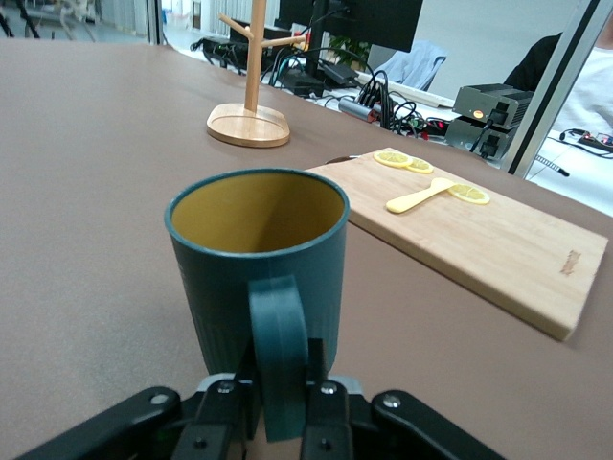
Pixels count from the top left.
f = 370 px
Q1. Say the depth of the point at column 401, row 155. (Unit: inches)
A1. 23

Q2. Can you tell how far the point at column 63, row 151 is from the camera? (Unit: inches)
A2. 18

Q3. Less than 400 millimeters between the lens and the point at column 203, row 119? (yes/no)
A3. No.

